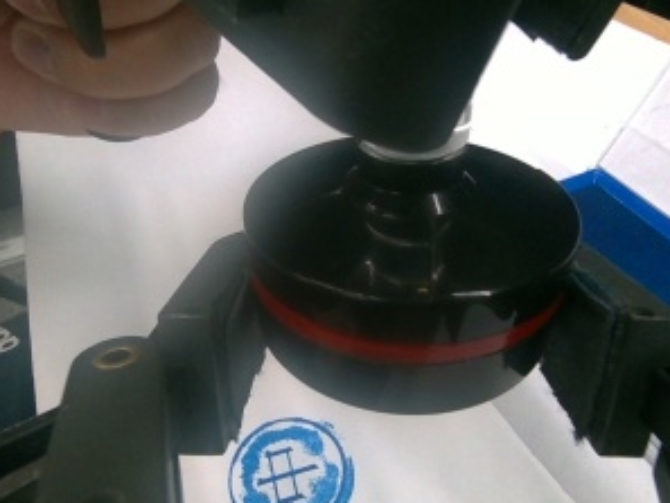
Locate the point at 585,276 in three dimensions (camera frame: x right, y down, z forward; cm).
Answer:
(4.2, 0.4, 8.1)

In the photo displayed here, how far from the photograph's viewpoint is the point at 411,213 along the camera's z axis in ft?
0.250

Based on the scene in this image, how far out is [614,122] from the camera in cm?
31.8

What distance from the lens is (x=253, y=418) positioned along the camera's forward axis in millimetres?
182

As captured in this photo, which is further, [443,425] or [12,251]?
[12,251]

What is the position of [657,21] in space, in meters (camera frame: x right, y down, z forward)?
(0.323, -0.231, 0.474)

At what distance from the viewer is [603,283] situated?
0.078m

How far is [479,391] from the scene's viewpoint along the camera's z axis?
0.260 feet

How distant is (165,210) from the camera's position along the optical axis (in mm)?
266

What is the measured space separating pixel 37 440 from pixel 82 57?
96 mm

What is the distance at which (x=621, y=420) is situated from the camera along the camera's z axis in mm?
74

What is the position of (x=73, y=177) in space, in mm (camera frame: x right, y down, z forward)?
(-151, -43, 290)

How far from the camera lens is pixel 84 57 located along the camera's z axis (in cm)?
12.4

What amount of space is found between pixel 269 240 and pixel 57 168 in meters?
0.272

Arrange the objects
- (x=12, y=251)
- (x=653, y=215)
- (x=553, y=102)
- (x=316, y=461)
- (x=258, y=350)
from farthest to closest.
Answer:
1. (x=12, y=251)
2. (x=553, y=102)
3. (x=653, y=215)
4. (x=316, y=461)
5. (x=258, y=350)

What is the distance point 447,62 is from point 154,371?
5.4 cm

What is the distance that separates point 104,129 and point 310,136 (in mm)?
180

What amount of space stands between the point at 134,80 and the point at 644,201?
231 mm

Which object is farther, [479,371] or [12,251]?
[12,251]

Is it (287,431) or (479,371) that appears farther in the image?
(287,431)

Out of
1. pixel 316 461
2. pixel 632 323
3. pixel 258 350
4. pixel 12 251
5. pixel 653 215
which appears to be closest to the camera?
pixel 632 323

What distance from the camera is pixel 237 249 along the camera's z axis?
94 millimetres

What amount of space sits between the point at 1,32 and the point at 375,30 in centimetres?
13.8
